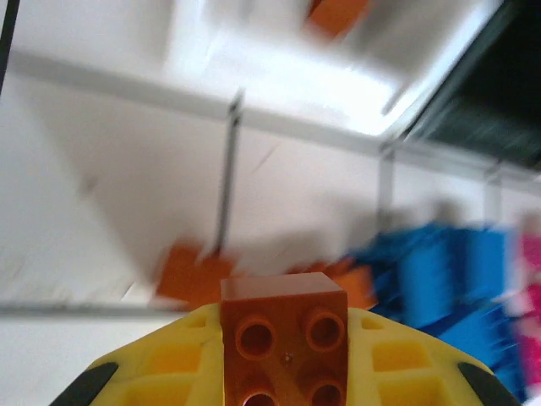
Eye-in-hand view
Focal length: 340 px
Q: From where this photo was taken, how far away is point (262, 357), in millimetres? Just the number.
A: 64
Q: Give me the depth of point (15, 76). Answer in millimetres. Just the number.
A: 137
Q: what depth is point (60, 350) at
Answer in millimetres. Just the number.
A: 134
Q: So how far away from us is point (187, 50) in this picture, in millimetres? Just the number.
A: 141
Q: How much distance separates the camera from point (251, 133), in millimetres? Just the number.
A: 175
